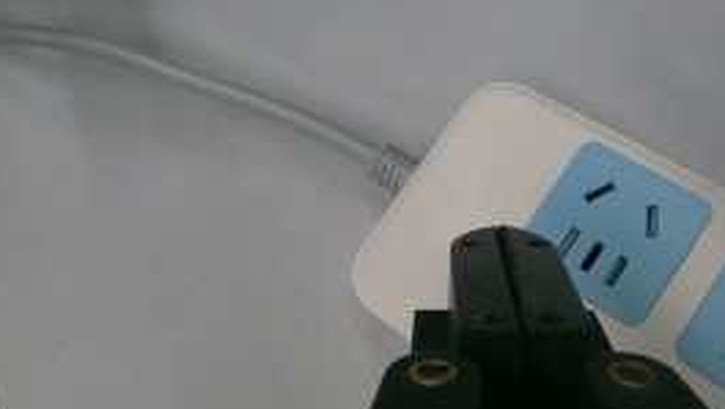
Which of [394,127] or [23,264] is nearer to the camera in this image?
[394,127]

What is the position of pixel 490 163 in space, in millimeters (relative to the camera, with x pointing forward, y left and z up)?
(149, -32, 10)

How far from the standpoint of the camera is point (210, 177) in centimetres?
21.7

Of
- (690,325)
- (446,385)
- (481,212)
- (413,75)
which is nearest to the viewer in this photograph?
(446,385)

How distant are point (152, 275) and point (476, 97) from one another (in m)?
0.127

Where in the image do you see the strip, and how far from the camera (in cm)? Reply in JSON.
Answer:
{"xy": [707, 259], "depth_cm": 12.2}

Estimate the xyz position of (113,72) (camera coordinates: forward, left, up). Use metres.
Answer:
(0.251, 0.097, 0.052)

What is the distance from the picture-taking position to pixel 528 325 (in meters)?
0.071

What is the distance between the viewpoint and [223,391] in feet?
0.618

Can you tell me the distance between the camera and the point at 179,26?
24.6 cm

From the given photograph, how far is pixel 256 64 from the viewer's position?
0.226 m

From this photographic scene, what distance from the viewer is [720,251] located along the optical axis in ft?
0.400

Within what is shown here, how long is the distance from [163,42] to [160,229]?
0.255 feet

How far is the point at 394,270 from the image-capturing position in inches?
5.88

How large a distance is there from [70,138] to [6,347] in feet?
0.263

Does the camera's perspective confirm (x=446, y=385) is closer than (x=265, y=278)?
Yes

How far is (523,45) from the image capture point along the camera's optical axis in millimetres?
189

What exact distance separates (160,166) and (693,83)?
180mm
